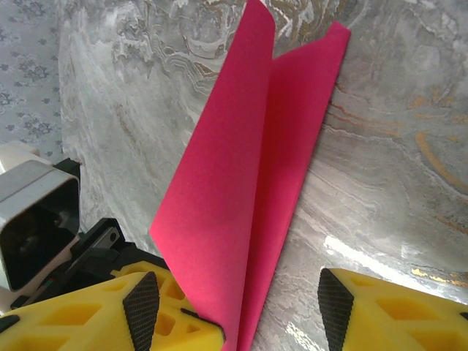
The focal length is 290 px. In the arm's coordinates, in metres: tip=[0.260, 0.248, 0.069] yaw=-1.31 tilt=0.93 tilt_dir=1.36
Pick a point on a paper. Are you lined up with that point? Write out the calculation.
Paper: pixel (220, 182)
Spot straight below the gripper: (333, 246)
Offset right in the picture ≈ -0.017 m
Offset up in the picture ≈ 0.032 m
Picture right, in the arm's axes = (cos(yaw), sin(yaw)) = (cos(-1.31), sin(-1.31)) = (0.258, -0.966)
Picture up, in the arm's axes = (-sin(yaw), cos(yaw)) = (0.966, 0.258)
Move = offset right * picture right + offset up * picture up = -0.017 * (0.258, -0.966) + 0.032 * (0.966, 0.258) = (0.027, 0.025) m
New position = tip + move = (0.260, 0.248) + (0.027, 0.025) = (0.287, 0.273) m
Length of the move = sqrt(0.027^2 + 0.025^2) = 0.037 m
Lined up (within 0.02 m)? 0.037 >= 0.02, so no
